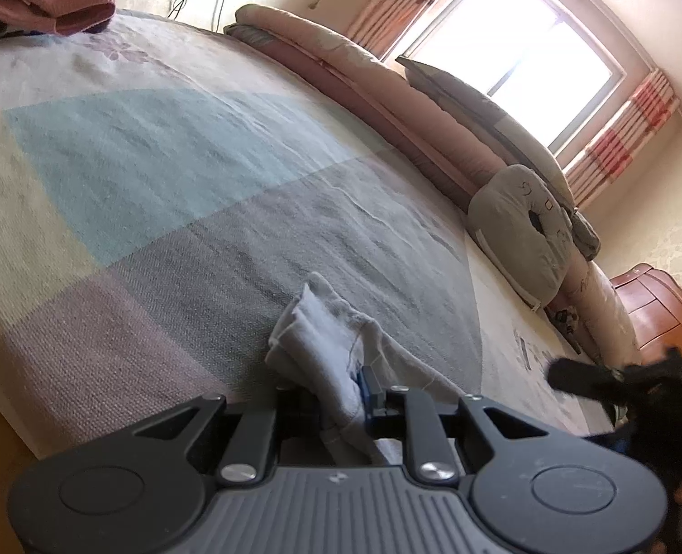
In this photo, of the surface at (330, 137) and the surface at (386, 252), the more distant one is the surface at (330, 137).
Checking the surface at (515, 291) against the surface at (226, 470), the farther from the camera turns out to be the surface at (515, 291).
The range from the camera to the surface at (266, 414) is 84 millimeters.
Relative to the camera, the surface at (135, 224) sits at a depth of 147 millimeters.
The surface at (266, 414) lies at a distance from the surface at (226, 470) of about 27 millimeters.
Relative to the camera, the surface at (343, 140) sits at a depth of 537 millimeters.
